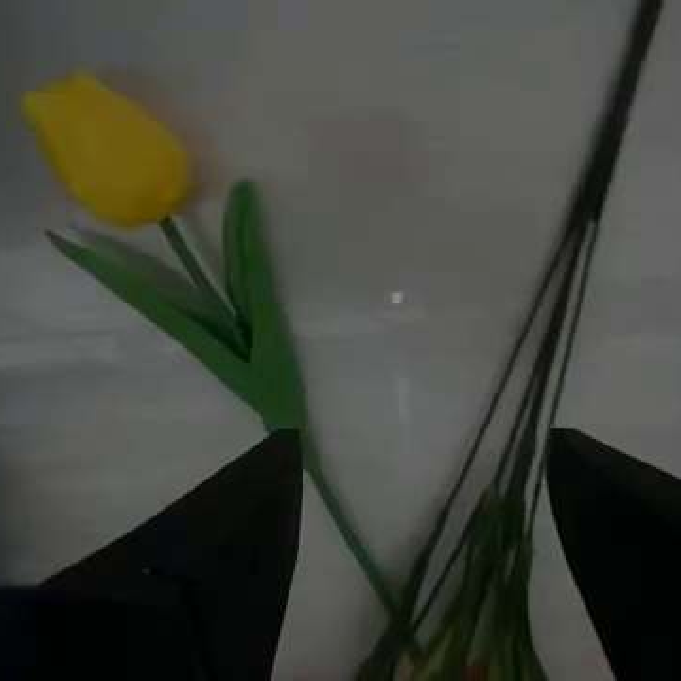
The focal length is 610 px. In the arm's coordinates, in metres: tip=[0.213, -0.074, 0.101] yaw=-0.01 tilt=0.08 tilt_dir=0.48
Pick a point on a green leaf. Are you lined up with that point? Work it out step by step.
Green leaf: at (131, 286)
Where the gripper would land: (380, 300)
Error right in the picture ≈ -0.087 m
Error up in the picture ≈ 0.005 m
Picture right, in the arm's axes = (cos(yaw), sin(yaw)) = (cos(-0.01), sin(-0.01)) = (1.000, -0.010)
Picture up, in the arm's axes = (-sin(yaw), cos(yaw)) = (0.010, 1.000)
Move = error right · picture right + error up · picture up = -0.087 · (1.000, -0.010) + 0.005 · (0.010, 1.000) = (-0.087, 0.006) m
Target = tip + move = (0.213, -0.074) + (-0.087, 0.006) = (0.126, -0.068) m
Distance to move = √((-0.087)² + 0.006²) = 0.087 m
Lined up (within 0.02 m)? 0.087 ≥ 0.02, so no
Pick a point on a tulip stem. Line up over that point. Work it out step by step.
Tulip stem: at (210, 299)
Where the gripper would land: (380, 300)
Error right in the picture ≈ -0.060 m
Error up in the picture ≈ 0.000 m
Picture right, in the arm's axes = (cos(yaw), sin(yaw)) = (cos(-0.01), sin(-0.01)) = (1.000, -0.010)
Picture up, in the arm's axes = (-sin(yaw), cos(yaw)) = (0.010, 1.000)
Move = error right · picture right + error up · picture up = -0.060 · (1.000, -0.010) + 0.000 · (0.010, 1.000) = (-0.060, 0.001) m
Target = tip + move = (0.213, -0.074) + (-0.060, 0.001) = (0.153, -0.073) m
Distance to move = √((-0.060)² + 0.001²) = 0.060 m
Already lined up (within 0.02 m)? 0.060 ≥ 0.02, so no
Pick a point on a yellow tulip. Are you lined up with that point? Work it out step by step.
Yellow tulip: at (118, 159)
Where the gripper would land: (380, 300)
Error right in the picture ≈ -0.078 m
Error up in the picture ≈ 0.048 m
Picture right, in the arm's axes = (cos(yaw), sin(yaw)) = (cos(-0.01), sin(-0.01)) = (1.000, -0.010)
Picture up, in the arm's axes = (-sin(yaw), cos(yaw)) = (0.010, 1.000)
Move = error right · picture right + error up · picture up = -0.078 · (1.000, -0.010) + 0.048 · (0.010, 1.000) = (-0.078, 0.049) m
Target = tip + move = (0.213, -0.074) + (-0.078, 0.049) = (0.135, -0.025) m
Distance to move = √((-0.078)² + 0.049²) = 0.092 m
Lined up (within 0.02 m)? 0.092 ≥ 0.02, so no
